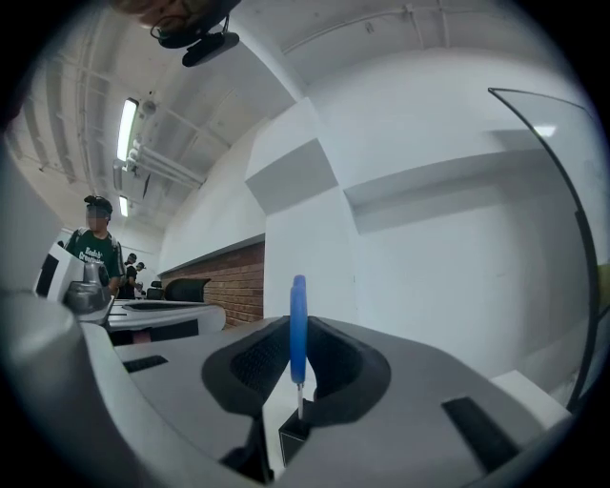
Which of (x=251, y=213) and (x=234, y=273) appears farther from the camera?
(x=234, y=273)

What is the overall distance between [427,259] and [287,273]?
0.56 metres

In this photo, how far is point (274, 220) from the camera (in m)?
0.69

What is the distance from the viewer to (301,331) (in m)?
0.09

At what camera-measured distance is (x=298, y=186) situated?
0.59m

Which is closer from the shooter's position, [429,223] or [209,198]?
[429,223]

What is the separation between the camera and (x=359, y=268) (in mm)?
482

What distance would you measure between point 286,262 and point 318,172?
15.14 inches

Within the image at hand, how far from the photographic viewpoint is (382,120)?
1.705 feet

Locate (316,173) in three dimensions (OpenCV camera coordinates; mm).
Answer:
(54, -280, 533)

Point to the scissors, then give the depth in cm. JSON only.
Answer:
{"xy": [298, 329], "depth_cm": 8.9}

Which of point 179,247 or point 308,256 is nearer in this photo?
point 308,256

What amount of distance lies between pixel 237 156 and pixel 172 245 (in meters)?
2.39

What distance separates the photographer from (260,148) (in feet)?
2.21

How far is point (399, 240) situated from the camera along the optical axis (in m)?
0.53

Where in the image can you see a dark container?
[294, 439]

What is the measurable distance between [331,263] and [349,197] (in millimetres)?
314

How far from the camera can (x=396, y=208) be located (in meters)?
0.56

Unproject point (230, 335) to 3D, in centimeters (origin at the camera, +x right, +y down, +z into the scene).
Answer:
(-4.3, 5.3, 7.1)
